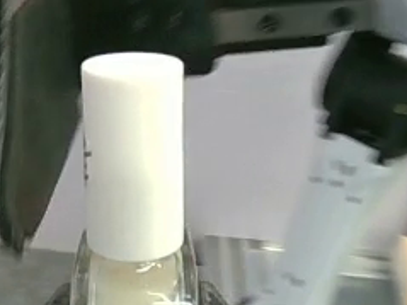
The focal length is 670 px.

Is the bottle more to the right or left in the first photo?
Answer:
left
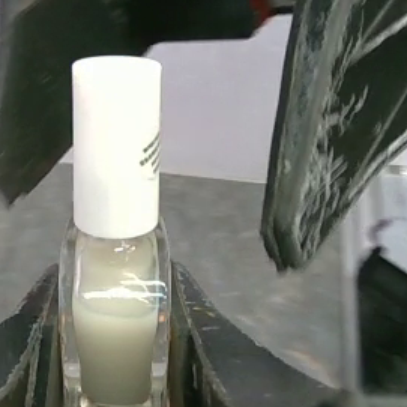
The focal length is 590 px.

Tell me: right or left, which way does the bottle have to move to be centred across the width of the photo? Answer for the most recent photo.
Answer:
right
